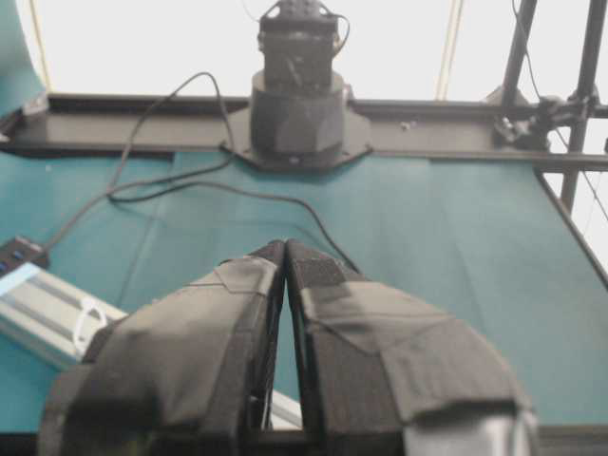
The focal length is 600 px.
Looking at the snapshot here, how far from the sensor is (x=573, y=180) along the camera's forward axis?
769 mm

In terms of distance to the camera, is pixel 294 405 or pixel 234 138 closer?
pixel 294 405

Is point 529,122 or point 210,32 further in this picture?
point 210,32

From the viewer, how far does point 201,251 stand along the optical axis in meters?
0.62

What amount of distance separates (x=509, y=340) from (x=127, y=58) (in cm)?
113.3

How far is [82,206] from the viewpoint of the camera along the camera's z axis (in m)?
0.69

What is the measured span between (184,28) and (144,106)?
50.0 centimetres

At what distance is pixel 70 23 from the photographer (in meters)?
1.34

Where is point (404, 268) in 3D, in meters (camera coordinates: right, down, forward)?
(0.111, 0.045, 0.605)

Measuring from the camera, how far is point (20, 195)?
709 millimetres

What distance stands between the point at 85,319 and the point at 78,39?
1.08m

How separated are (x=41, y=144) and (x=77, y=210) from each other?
6.94 inches

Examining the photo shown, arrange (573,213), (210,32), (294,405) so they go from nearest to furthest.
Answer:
1. (294,405)
2. (573,213)
3. (210,32)

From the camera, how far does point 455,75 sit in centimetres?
143.4

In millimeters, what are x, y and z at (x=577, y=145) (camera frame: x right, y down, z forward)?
(401, -110, 853)

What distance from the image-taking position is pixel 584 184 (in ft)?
2.49

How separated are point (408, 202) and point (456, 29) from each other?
0.81m

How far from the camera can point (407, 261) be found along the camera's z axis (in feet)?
2.02

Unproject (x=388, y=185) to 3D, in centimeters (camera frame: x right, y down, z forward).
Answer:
(11.6, -4.7, 73.9)

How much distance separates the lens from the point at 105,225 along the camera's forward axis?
2.164 feet

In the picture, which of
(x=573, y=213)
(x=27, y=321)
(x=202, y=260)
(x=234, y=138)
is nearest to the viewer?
(x=27, y=321)

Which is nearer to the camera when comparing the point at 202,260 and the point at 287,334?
the point at 287,334

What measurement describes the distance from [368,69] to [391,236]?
85.4 cm
